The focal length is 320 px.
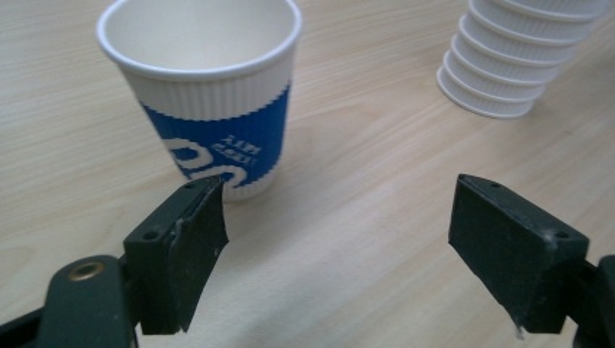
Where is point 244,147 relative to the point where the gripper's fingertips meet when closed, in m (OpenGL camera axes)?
(-0.039, 0.020, -0.031)

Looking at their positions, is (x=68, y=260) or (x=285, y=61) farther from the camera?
(x=68, y=260)

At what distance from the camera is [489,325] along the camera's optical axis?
0.146m

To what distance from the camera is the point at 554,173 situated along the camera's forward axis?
0.691 ft

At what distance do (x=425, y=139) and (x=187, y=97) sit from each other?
16.8cm

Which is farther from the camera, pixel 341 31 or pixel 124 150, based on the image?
pixel 341 31

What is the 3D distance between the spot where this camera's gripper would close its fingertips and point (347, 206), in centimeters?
7.2

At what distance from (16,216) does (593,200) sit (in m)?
0.337

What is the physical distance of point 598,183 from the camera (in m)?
0.207

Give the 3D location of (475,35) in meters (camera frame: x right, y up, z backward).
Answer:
(0.117, 0.097, -0.219)

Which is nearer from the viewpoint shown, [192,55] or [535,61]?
[192,55]

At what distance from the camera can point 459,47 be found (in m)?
0.237

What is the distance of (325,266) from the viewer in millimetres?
160

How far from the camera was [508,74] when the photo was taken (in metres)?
0.217

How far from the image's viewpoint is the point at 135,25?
139mm

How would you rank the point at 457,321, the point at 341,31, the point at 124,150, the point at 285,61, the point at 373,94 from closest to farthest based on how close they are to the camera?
the point at 285,61 < the point at 457,321 < the point at 124,150 < the point at 373,94 < the point at 341,31

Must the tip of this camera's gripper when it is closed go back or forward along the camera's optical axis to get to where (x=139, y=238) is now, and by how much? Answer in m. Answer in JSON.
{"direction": "back", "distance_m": 0.047}

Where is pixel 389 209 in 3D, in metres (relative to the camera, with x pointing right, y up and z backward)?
(0.048, -0.021, -0.185)

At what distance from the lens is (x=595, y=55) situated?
1.046 feet

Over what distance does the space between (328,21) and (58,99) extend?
25.1cm

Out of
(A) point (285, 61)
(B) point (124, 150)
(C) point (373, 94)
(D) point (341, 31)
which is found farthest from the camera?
(D) point (341, 31)

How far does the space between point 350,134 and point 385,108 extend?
1.70 inches

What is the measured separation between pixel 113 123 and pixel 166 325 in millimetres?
186

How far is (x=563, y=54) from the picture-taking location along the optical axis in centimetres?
20.7

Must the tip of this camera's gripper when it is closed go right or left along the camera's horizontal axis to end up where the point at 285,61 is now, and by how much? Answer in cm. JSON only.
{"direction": "left", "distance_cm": 1.9}

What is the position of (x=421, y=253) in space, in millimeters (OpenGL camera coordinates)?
(61, -42, -168)

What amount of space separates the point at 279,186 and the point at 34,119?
0.174 meters
